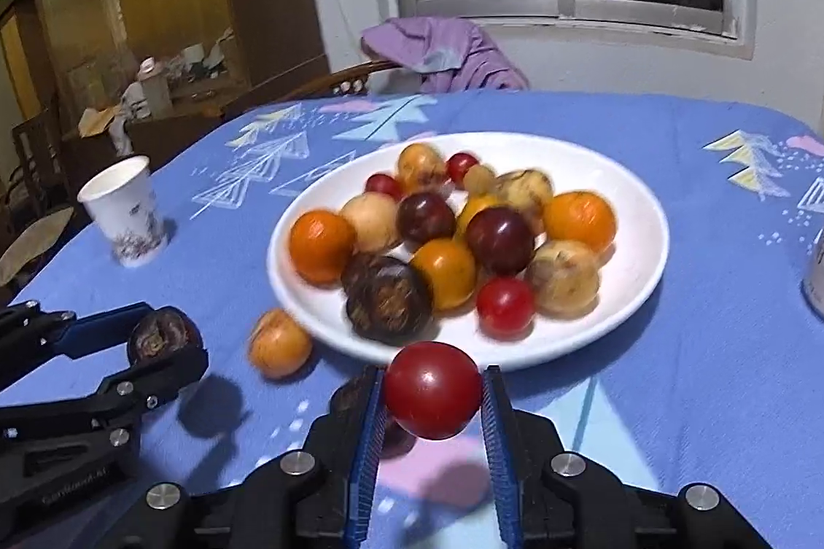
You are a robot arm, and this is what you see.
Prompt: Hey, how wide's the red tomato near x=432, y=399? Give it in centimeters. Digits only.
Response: 2.7

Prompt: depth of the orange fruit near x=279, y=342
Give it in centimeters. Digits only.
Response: 22.0

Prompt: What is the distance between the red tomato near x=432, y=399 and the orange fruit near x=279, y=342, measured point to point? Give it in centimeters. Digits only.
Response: 13.2

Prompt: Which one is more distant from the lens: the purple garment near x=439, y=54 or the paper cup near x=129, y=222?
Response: purple garment

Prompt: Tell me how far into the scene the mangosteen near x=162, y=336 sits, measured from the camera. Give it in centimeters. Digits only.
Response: 18.1

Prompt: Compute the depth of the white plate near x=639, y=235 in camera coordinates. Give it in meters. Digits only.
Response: 0.268

